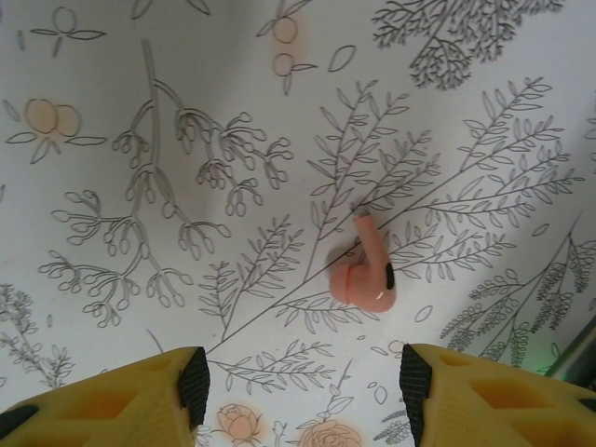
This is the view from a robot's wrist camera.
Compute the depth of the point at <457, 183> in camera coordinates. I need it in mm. About 114 mm.
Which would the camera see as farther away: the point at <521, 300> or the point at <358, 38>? The point at <521, 300>.
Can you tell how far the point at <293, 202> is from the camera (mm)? About 118 mm.
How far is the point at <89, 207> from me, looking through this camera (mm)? About 121 mm.
